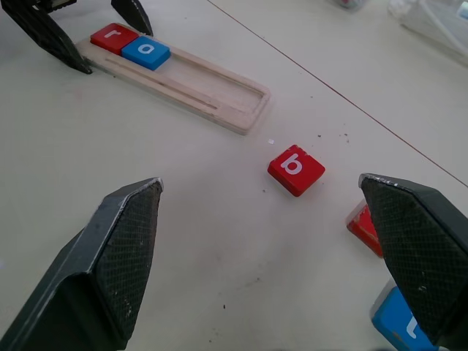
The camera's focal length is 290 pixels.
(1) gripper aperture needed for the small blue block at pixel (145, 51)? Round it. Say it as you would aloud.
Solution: Three centimetres
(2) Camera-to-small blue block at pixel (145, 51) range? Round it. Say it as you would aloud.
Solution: Twenty-five centimetres
